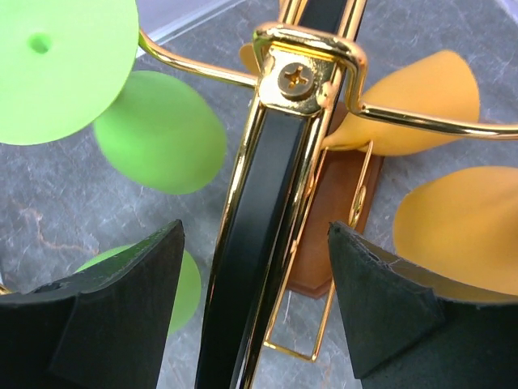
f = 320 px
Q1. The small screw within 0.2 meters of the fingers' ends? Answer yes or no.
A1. yes

